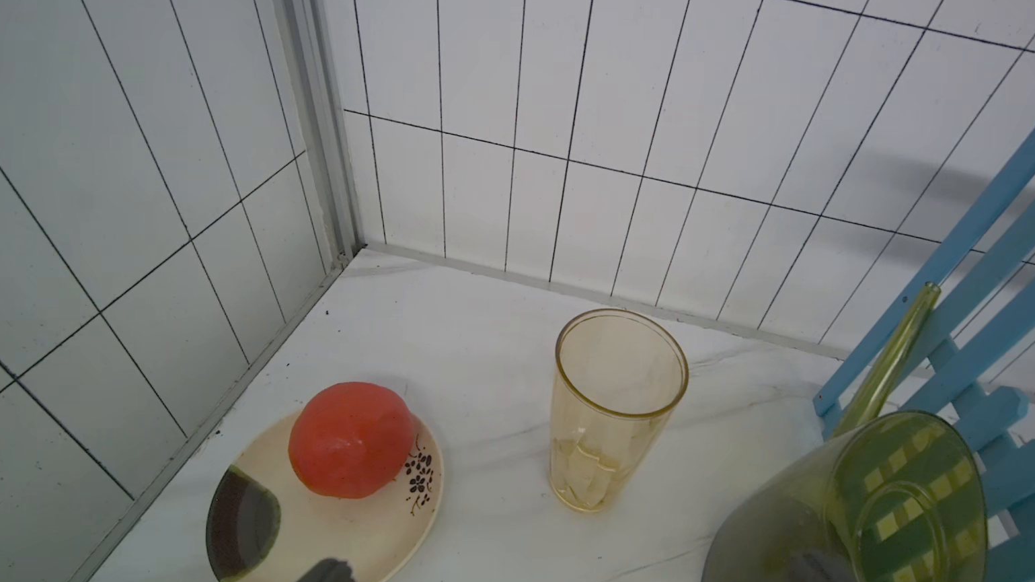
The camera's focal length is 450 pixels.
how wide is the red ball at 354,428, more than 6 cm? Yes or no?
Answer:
yes
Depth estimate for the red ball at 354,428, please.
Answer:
29.8 cm
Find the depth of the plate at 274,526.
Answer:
30.9 cm
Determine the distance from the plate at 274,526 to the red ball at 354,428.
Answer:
9.0 cm
